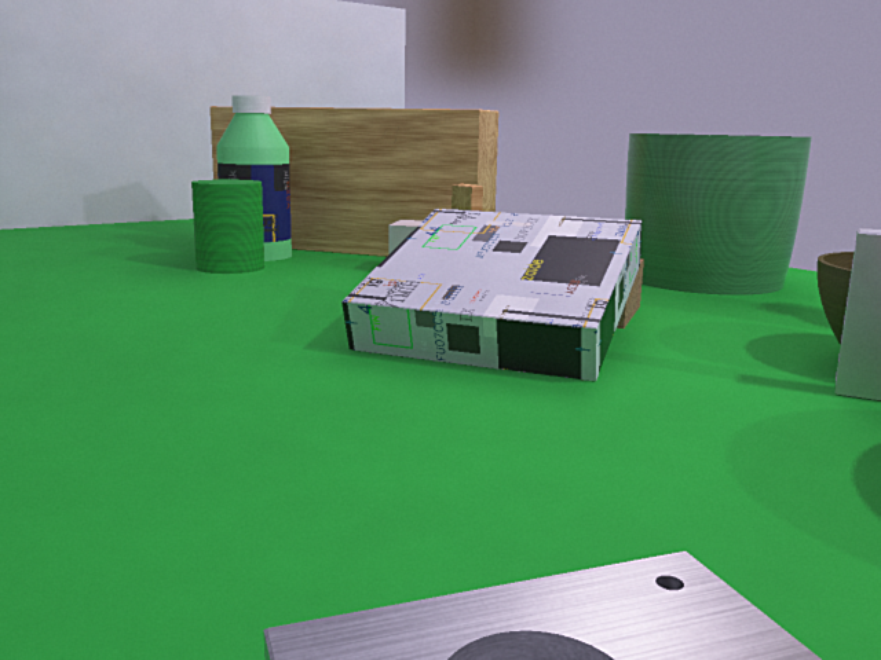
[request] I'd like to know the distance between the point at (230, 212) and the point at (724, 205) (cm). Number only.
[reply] 34
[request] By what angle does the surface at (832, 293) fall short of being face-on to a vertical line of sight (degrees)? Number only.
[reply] 76
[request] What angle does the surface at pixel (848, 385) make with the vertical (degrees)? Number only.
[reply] 0
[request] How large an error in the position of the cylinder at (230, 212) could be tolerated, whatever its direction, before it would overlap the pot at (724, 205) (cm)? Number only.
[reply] 27
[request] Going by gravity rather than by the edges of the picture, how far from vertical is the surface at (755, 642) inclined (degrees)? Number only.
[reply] 90
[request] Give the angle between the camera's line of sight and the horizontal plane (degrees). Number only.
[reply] 14
